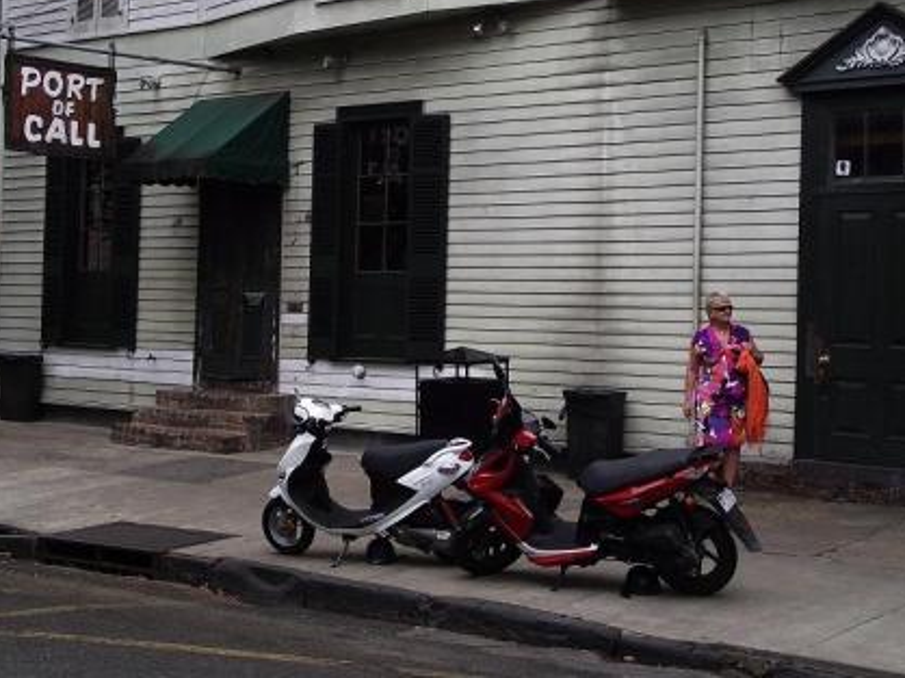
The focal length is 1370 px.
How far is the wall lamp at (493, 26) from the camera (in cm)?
1325.0
